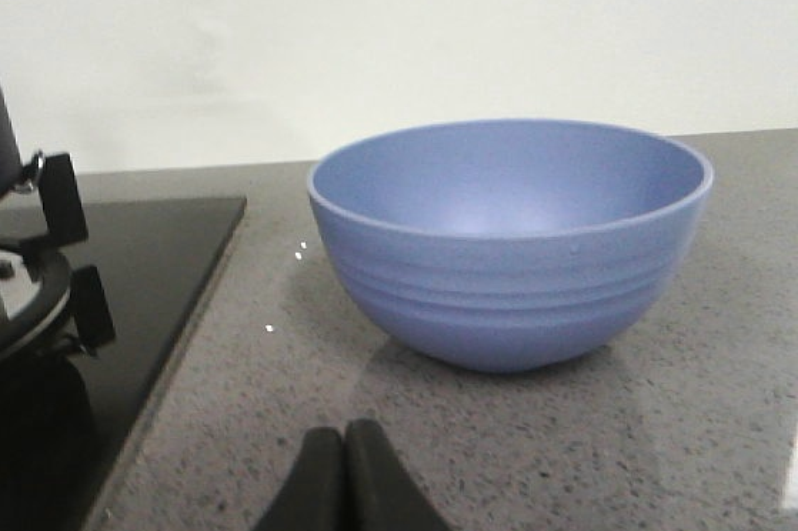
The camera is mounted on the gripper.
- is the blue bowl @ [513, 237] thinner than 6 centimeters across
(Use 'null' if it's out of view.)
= No.
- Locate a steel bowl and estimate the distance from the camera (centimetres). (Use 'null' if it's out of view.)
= null
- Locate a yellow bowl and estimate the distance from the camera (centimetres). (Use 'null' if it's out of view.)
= null
